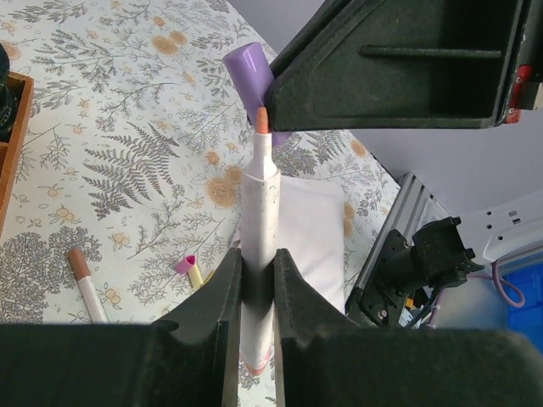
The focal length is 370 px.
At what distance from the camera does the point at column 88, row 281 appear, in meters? I'd say 0.336 m.
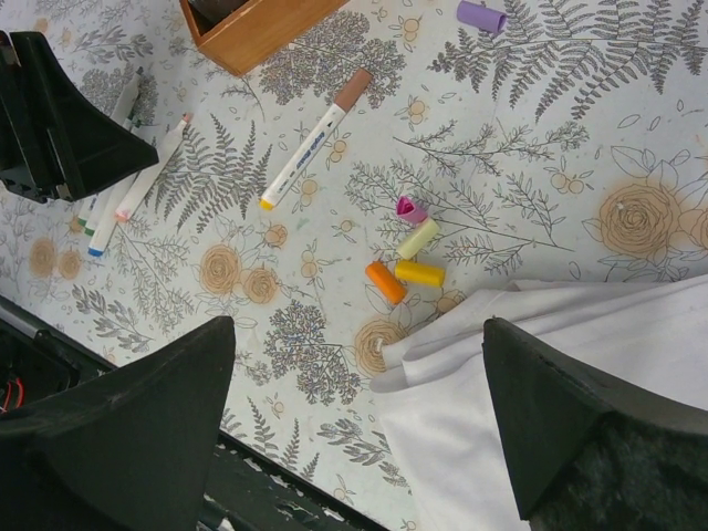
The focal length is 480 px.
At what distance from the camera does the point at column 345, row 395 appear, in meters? I'd say 0.328 m.
